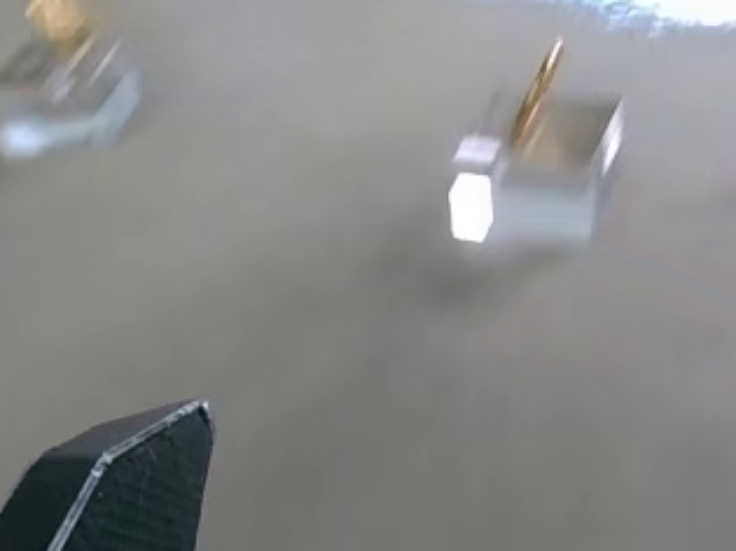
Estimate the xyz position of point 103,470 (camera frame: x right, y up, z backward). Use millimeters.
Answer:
(-22, -16, -77)

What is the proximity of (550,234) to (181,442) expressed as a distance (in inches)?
4.95

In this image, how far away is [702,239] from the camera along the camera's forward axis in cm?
19.6

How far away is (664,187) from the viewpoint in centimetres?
21.4

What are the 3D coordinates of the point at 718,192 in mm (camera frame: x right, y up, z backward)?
(80, 19, -210)

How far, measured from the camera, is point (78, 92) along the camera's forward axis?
0.868ft

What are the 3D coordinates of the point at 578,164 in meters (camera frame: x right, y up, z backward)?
(0.047, 0.025, -0.211)

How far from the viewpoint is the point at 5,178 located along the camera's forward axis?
10.02 inches

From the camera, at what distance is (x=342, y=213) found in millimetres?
219

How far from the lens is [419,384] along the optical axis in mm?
167

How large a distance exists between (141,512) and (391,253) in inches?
5.00

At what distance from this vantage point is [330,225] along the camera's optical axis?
0.22 metres

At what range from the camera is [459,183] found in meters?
0.22

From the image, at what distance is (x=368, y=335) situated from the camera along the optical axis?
7.17 inches
